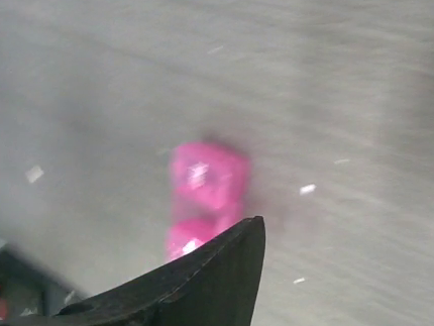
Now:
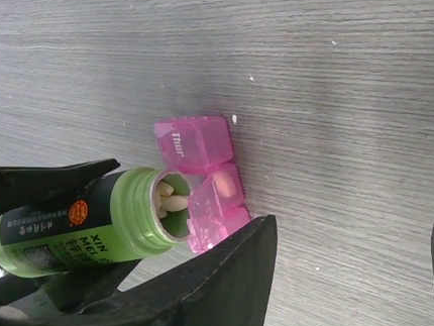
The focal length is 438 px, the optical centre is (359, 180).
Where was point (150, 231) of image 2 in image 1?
moved
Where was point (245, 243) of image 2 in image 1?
on the gripper
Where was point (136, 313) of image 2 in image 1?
on the gripper
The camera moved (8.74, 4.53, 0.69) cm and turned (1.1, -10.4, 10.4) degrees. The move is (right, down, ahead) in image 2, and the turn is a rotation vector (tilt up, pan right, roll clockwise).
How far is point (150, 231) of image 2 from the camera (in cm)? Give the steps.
In image 1: it moved, so can't triangulate
Estimated depth: about 21.9 cm
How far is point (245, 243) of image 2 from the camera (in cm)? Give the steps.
In image 1: it moves with the camera, so can't triangulate
Estimated depth: about 11.7 cm
